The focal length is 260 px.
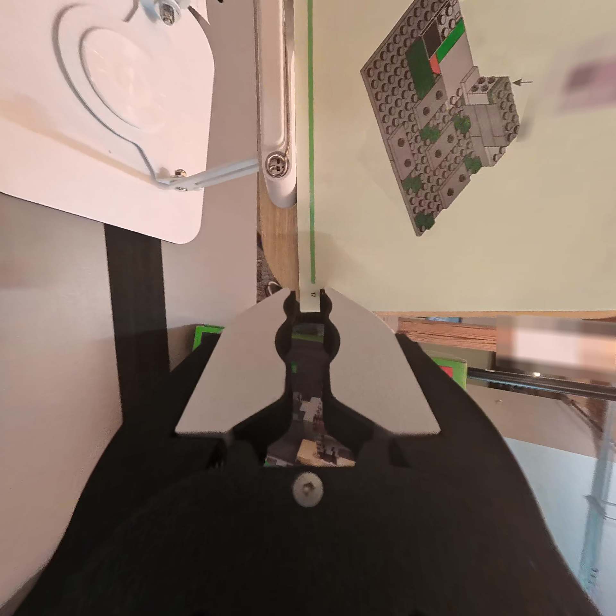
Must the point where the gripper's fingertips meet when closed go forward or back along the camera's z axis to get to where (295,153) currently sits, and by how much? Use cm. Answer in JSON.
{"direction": "back", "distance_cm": 1.8}

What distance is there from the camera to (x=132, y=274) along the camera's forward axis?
0.229 m

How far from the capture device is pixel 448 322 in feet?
7.328

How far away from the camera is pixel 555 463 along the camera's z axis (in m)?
3.515

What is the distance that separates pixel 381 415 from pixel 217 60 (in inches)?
15.73

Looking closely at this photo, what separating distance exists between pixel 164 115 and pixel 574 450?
5.293 metres

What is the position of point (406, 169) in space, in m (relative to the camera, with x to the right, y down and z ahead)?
(0.049, -0.069, 0.128)

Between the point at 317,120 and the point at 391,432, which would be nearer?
the point at 391,432

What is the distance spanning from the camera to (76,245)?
192 millimetres

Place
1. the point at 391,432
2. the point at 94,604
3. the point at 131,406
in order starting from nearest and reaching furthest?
the point at 94,604 < the point at 391,432 < the point at 131,406

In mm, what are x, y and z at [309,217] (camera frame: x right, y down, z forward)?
(1, -47, 133)

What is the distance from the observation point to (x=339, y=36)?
4.62 inches

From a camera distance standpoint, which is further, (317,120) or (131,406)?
(131,406)

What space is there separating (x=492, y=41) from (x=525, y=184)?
65 millimetres

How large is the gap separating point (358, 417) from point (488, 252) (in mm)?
121

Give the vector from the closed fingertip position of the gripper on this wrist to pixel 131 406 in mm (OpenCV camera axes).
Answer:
(-163, 99, 93)

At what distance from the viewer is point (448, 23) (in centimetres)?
11.6

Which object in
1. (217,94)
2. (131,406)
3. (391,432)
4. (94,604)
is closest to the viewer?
(94,604)

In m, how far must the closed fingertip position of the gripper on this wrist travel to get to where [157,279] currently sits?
0.181

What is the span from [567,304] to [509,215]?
5.9cm

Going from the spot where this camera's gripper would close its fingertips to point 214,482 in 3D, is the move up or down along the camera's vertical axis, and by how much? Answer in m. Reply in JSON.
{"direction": "down", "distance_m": 0.042}

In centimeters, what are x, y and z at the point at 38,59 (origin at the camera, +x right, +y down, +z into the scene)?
(-17.2, -15.8, 16.5)

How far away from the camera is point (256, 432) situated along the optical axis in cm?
6.8

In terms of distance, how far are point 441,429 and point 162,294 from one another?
264 millimetres

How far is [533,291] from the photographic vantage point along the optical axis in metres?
0.139

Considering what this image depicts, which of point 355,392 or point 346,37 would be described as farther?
point 346,37

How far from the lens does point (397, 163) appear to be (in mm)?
128
